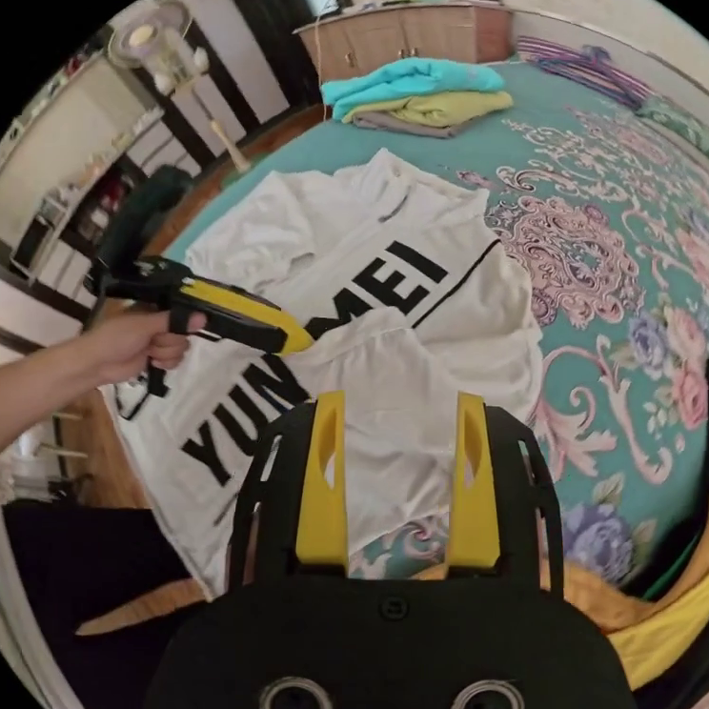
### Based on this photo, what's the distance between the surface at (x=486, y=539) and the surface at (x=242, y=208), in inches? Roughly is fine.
25

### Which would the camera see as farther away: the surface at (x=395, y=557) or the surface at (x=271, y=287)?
surface at (x=271, y=287)

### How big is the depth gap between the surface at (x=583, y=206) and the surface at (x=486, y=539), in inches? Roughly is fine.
10

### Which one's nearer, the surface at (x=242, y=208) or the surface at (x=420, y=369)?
surface at (x=420, y=369)

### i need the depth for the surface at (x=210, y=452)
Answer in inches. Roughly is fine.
12

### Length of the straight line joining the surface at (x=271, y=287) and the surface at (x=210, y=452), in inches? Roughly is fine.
9

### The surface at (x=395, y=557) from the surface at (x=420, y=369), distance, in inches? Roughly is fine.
8

